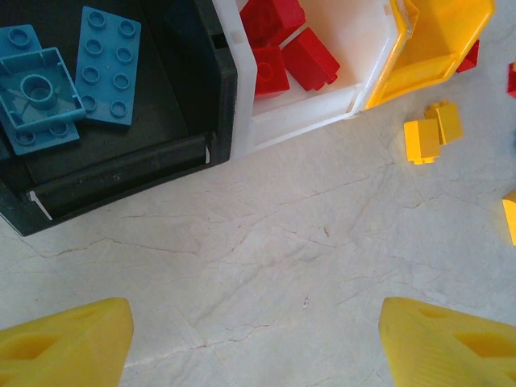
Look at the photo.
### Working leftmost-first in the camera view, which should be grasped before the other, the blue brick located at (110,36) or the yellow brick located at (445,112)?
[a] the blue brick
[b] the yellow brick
[a] the blue brick

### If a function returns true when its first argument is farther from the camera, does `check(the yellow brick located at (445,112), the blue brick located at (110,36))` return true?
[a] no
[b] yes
[b] yes

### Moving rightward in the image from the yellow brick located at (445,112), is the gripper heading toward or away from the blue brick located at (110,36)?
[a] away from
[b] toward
[a] away from

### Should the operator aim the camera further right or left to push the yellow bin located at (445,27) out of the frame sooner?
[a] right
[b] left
[b] left

